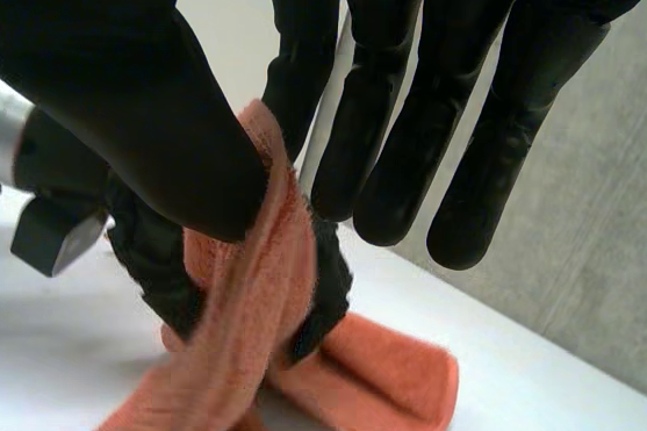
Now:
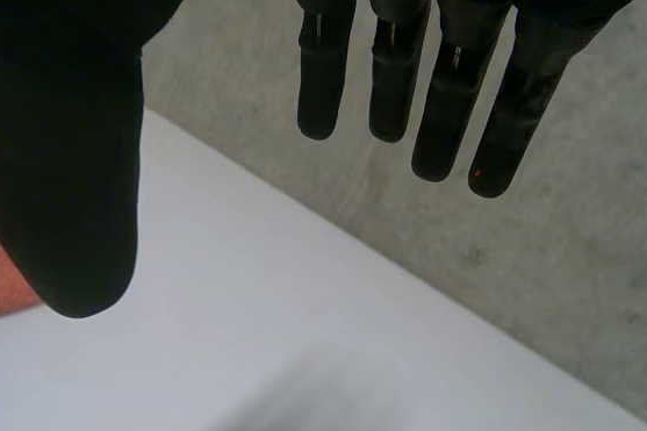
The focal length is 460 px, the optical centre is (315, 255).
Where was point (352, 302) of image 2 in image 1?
out of view
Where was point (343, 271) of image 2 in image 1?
[572, 393]
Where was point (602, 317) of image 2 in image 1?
out of view
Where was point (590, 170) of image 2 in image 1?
out of view
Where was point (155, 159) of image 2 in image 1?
[360, 272]
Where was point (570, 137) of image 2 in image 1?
out of view
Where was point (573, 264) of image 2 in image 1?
out of view
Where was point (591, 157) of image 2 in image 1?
out of view
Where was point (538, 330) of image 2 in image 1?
out of view
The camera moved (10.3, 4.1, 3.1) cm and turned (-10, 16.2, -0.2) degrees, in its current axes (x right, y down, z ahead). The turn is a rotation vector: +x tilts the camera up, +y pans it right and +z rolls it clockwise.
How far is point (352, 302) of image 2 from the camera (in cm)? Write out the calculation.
Same point in image 1: out of view, so can't triangulate
Depth ≈ 52.2 cm
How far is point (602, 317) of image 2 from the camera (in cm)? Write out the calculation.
Same point in image 1: out of view, so can't triangulate
Depth ≈ 57.8 cm
